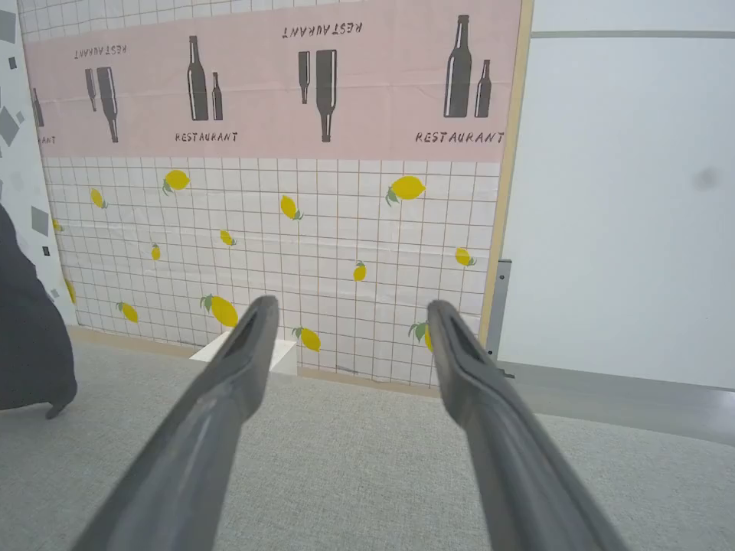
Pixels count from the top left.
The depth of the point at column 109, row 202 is 99.1 centimetres.
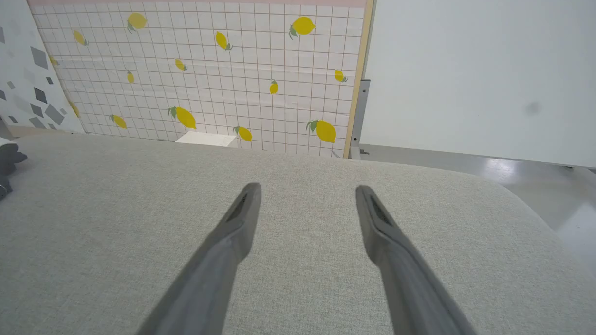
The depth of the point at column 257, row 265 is 24.5 centimetres.
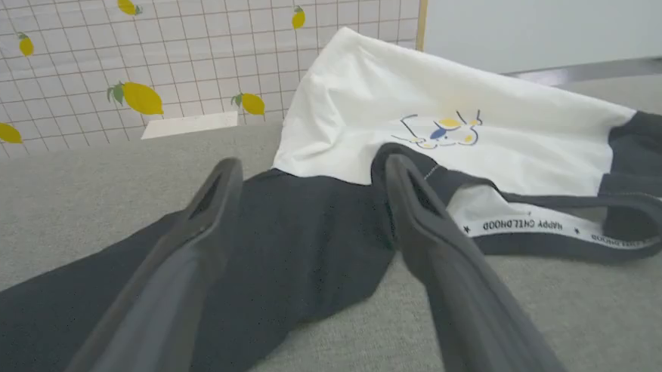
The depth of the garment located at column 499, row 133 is 36.1 centimetres.
